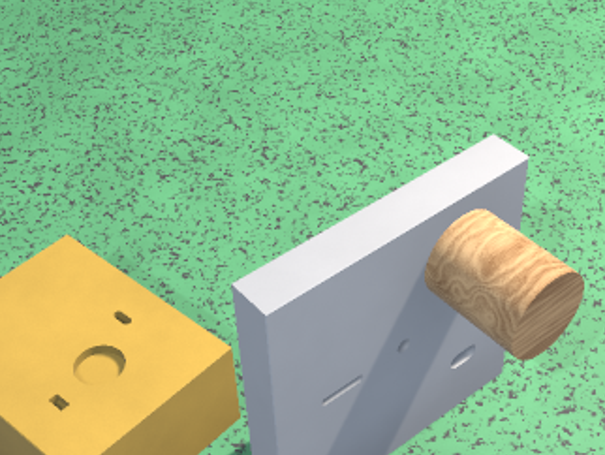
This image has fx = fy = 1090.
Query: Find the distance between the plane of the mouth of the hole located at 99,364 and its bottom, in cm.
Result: 0.5 cm
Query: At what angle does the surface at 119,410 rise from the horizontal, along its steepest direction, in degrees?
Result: 0°
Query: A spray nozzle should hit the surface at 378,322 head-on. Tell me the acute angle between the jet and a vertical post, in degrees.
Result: 90°
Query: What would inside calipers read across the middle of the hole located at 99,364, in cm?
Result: 2.4 cm
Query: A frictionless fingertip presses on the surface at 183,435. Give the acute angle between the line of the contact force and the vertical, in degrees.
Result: 90°
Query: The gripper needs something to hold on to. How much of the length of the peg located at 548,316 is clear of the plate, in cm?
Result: 5.0 cm
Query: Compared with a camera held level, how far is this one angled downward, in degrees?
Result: 42°
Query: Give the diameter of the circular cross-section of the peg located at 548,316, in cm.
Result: 4.2 cm
